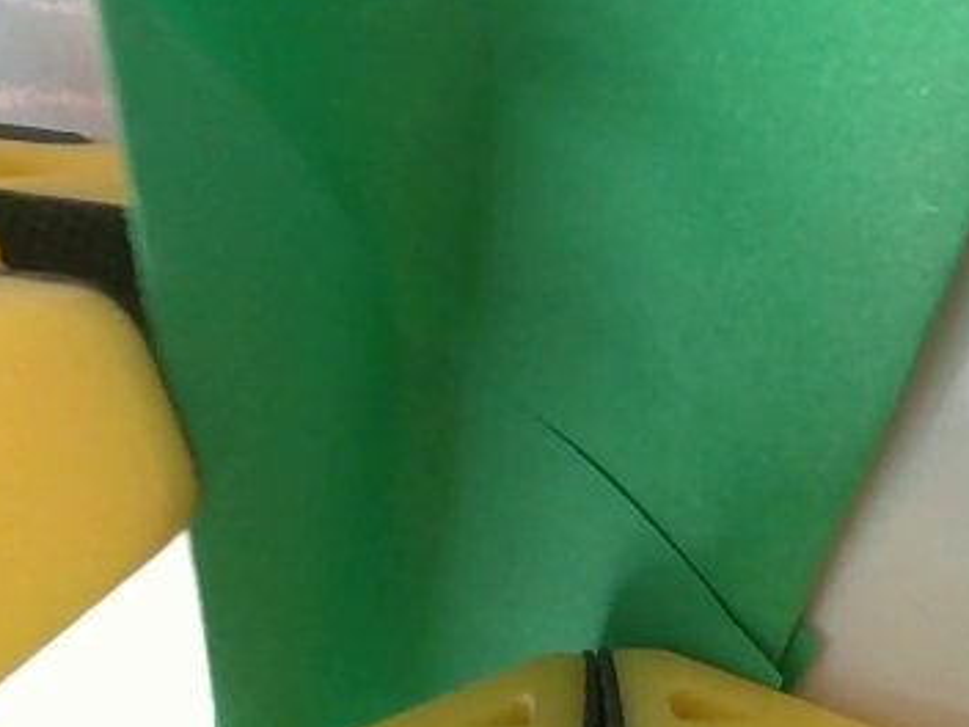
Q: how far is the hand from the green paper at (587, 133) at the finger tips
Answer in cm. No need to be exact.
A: approximately 5 cm
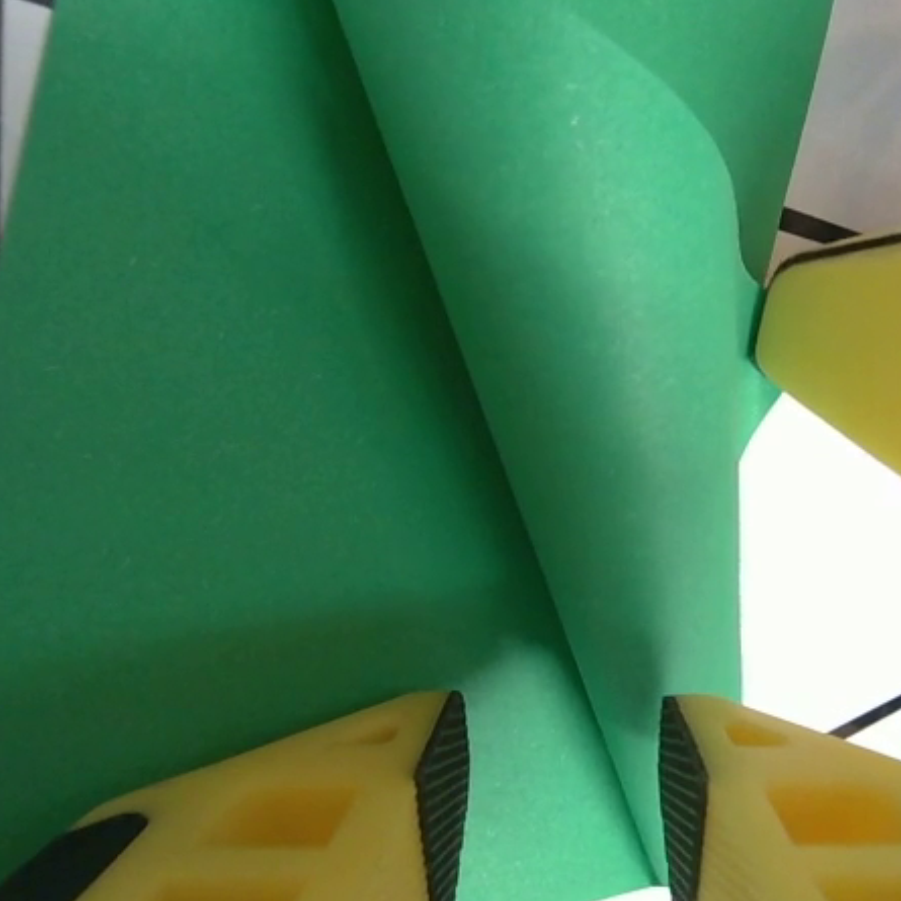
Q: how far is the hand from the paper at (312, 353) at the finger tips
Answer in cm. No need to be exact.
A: approximately 5 cm
